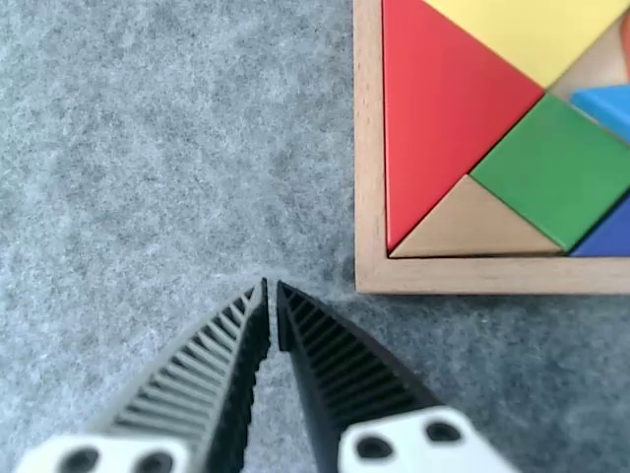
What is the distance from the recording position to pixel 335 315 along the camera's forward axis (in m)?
0.112

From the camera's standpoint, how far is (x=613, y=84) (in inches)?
5.45

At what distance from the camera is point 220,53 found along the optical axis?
172 mm

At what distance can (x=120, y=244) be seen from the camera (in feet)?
0.538

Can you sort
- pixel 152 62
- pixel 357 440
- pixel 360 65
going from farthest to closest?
pixel 152 62, pixel 360 65, pixel 357 440

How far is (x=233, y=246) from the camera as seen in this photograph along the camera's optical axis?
15.6 cm

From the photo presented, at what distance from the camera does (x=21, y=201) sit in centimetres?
17.4

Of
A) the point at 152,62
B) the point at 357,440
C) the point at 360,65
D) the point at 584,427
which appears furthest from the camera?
the point at 152,62

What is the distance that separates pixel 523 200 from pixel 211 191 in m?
0.103

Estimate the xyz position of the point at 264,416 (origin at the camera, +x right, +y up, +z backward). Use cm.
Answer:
(-1.6, -5.7, -14.3)

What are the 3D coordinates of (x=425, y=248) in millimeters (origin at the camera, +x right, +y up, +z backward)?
(34, -3, -134)

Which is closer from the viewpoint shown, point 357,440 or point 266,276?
point 357,440

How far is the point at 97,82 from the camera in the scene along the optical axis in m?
0.179

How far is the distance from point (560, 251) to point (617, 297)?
0.076ft

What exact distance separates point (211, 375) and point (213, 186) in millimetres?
86

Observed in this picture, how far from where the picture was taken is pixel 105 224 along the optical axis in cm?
16.7

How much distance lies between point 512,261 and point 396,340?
42mm

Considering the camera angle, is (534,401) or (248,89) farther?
(248,89)

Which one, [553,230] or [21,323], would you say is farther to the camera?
[21,323]

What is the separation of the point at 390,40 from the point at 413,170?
4.6 centimetres

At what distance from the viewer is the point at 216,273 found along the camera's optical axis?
6.10 inches

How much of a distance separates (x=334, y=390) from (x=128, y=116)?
13.8cm

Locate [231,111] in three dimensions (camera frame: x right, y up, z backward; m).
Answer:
(-0.030, 0.047, -0.166)
